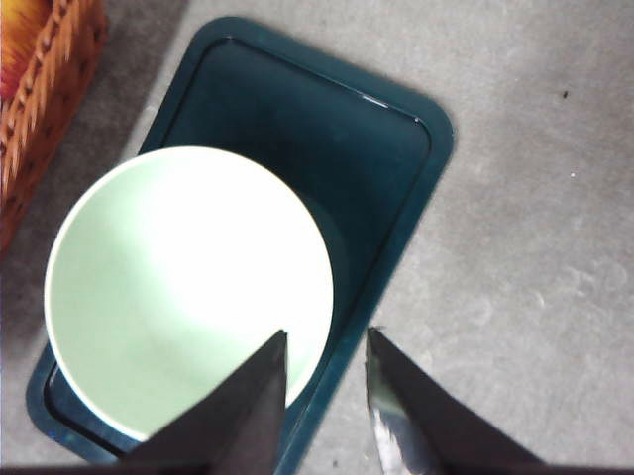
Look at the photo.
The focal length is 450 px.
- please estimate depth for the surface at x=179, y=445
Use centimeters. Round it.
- From the lens, the surface at x=179, y=445 is about 7 cm away.
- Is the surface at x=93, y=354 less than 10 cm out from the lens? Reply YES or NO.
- NO
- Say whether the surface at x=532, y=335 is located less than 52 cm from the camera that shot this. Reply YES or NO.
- YES
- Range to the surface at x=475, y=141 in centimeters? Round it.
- Measured from the camera, the surface at x=475, y=141 is 25 cm away.
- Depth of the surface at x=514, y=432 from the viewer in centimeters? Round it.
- From the lens, the surface at x=514, y=432 is about 24 cm away.
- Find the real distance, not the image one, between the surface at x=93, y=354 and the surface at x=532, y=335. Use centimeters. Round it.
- Straight-line distance, the surface at x=93, y=354 to the surface at x=532, y=335: 22 cm.
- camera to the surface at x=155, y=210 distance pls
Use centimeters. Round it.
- From the look of it, the surface at x=155, y=210 is 22 cm from the camera.
